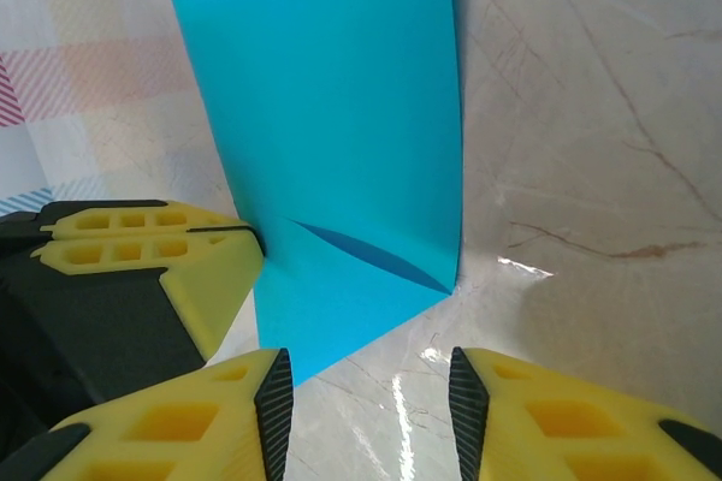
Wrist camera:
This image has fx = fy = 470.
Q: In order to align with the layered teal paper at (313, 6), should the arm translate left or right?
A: left
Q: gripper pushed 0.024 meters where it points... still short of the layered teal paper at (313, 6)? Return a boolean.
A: true
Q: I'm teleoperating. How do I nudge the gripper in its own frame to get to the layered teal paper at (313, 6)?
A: left by 0.013 meters, then up by 0.063 meters, then forward by 0.047 meters
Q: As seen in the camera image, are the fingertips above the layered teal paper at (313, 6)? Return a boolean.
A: false
